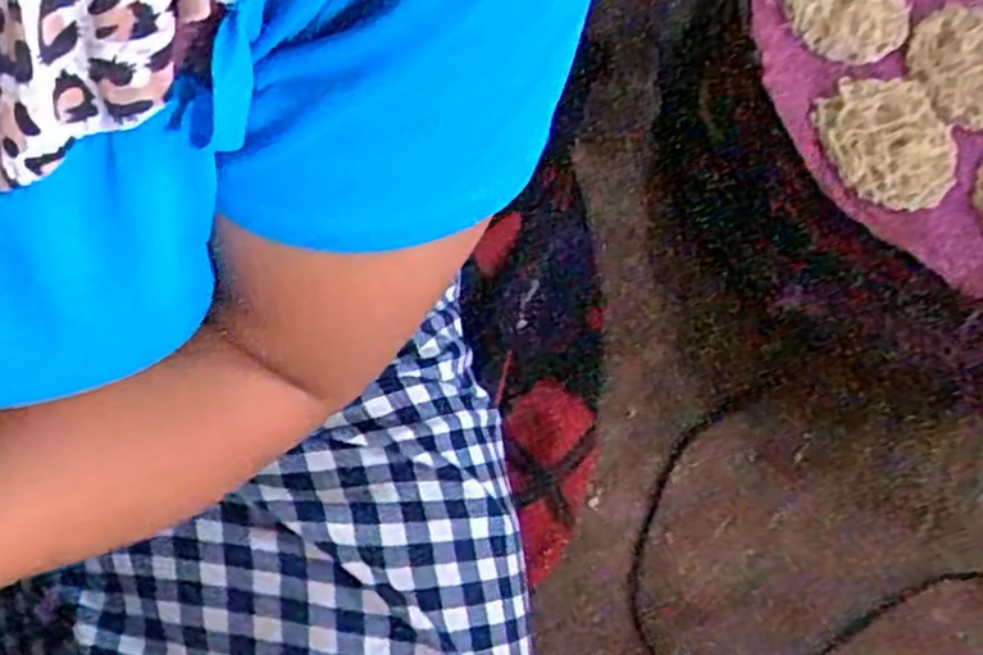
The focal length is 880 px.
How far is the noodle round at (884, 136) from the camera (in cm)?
47.5
